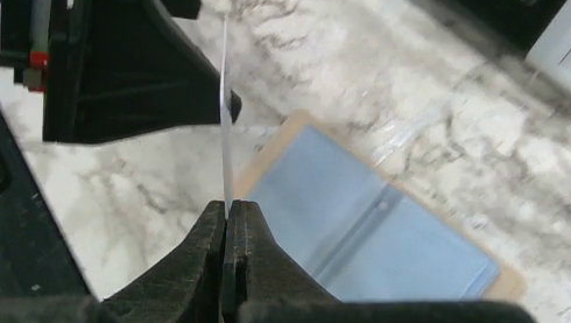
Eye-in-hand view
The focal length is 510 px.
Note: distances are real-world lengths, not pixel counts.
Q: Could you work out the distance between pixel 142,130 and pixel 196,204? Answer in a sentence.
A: The straight-line distance between pixel 142,130 and pixel 196,204 is 4.9 in.
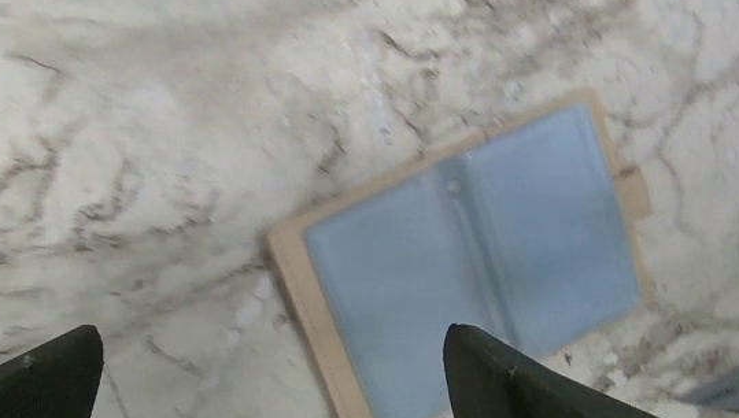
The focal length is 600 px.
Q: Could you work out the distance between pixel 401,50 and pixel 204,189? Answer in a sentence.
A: The straight-line distance between pixel 401,50 and pixel 204,189 is 3.7 in.
